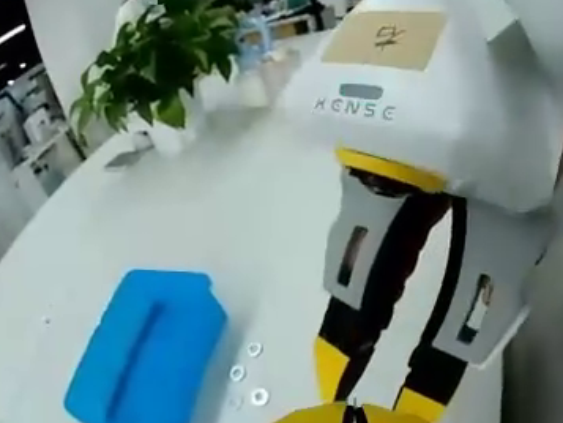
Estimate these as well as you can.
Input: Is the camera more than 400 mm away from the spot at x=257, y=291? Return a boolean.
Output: false
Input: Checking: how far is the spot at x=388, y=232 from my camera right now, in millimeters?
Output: Its depth is about 123 mm.
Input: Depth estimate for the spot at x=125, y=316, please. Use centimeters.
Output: That's 32 cm.
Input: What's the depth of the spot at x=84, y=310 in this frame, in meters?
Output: The depth is 0.41 m.
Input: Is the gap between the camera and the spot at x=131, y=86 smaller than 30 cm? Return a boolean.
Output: false
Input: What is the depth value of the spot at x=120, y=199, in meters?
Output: That's 0.63 m.
